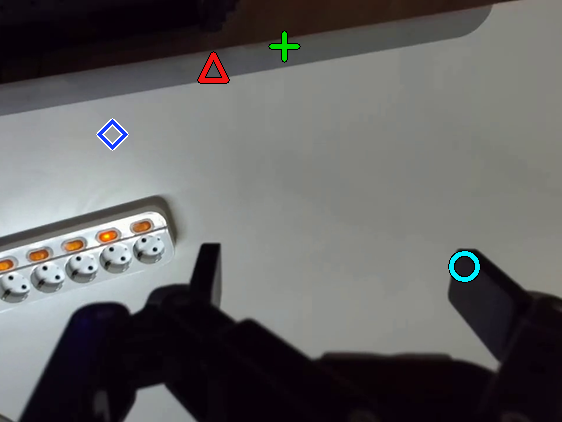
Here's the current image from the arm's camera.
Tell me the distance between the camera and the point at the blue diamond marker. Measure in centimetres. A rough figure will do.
The depth is 51 cm.
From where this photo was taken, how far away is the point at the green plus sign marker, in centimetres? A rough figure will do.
That's 54 cm.
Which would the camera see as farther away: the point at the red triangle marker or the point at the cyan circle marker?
The point at the red triangle marker is further away.
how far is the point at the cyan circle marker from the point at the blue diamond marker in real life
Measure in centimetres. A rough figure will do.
roughly 46 cm
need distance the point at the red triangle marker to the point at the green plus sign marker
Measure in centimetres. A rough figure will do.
roughly 9 cm
